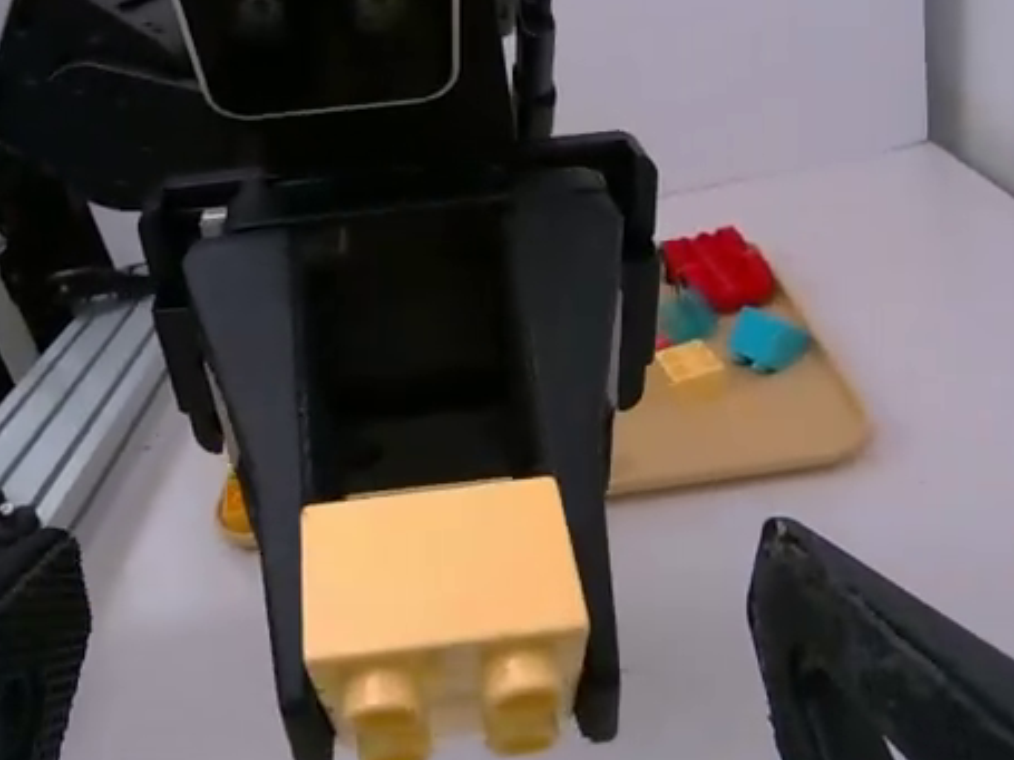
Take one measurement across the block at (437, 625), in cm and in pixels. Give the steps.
True size ≈ 3.1 cm
Endpoints: (304, 642), (585, 608)
Size in pixels = √((585 - 304)² + (642 - 608)²) = 283 px
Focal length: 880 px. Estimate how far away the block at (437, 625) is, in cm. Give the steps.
Distance from the camera = focal length × true size / size in pixels = 880 × 3.1 / 283 = 9.6 cm
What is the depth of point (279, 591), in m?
0.111
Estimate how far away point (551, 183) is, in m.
0.161
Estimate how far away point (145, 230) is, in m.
0.170
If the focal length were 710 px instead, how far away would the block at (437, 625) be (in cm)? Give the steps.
Distance from the camera = focal length × true size / size in pixels = 710 × 3.1 / 283 = 7.8 cm
